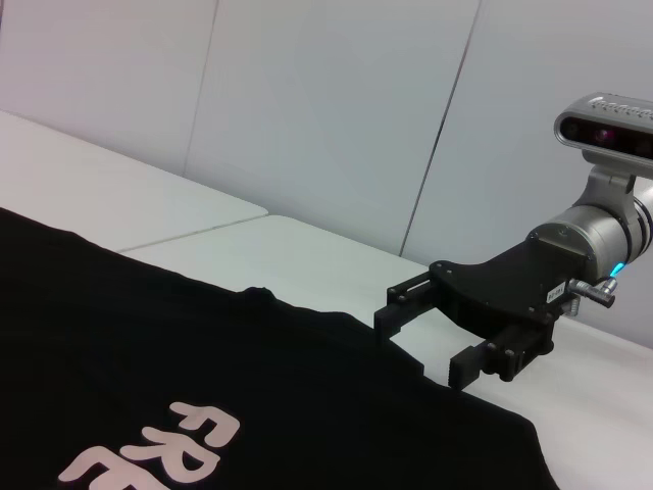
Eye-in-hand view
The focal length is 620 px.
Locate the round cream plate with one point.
no round cream plate visible
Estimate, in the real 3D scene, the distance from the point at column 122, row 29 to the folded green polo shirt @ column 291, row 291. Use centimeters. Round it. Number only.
not in view
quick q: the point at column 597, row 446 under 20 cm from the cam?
nope
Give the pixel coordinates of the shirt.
column 154, row 358
